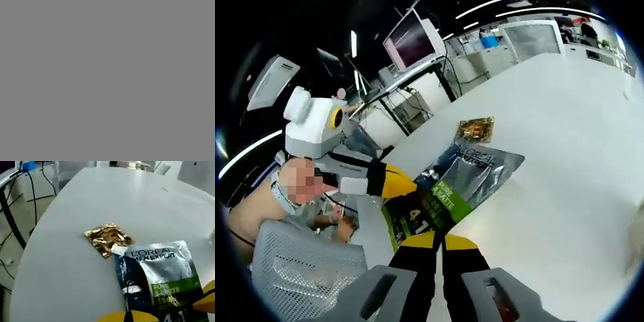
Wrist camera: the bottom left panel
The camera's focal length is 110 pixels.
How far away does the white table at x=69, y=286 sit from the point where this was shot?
The estimated depth of the white table at x=69, y=286 from the camera is 5.1 in.

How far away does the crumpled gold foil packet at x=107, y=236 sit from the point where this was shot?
The estimated depth of the crumpled gold foil packet at x=107, y=236 from the camera is 7.5 in.

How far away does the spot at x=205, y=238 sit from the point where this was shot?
The estimated depth of the spot at x=205, y=238 from the camera is 8.5 in.

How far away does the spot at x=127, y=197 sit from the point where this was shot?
The estimated depth of the spot at x=127, y=197 from the camera is 12.8 in.

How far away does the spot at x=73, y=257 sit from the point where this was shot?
The estimated depth of the spot at x=73, y=257 from the camera is 6.4 in.

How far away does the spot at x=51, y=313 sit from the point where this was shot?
The estimated depth of the spot at x=51, y=313 from the camera is 4.1 in.

